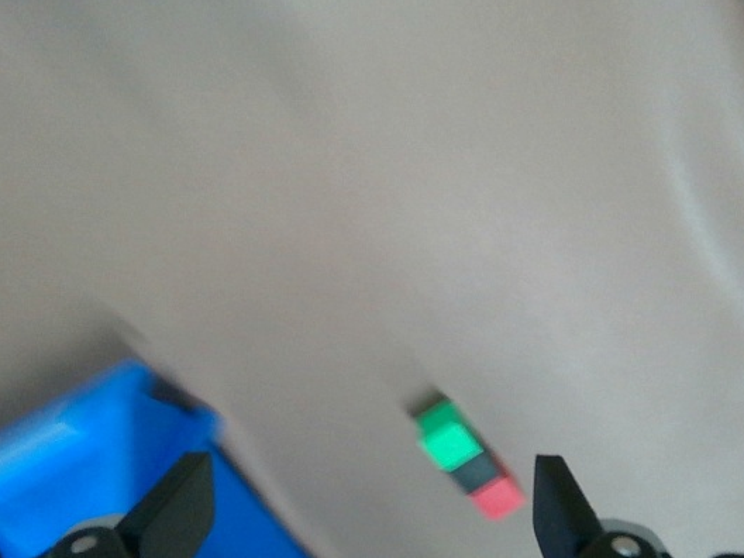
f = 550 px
[request] Jaw opening for the green cube?
[reply] The breadth of the green cube is about 4.1 cm.
[request] I'd like to know the distance between the blue bin at (83, 458) and the green cube at (450, 441).
[reply] Measured in 3D, the distance from the blue bin at (83, 458) to the green cube at (450, 441) is 30.1 cm.
[request] Depth reading at the blue bin?
[reply] In camera coordinates, the blue bin has a depth of 44.5 cm.
[request] If I'm looking through this camera, how far away is the green cube?
[reply] Looking through the camera, the green cube is about 44.8 cm away.
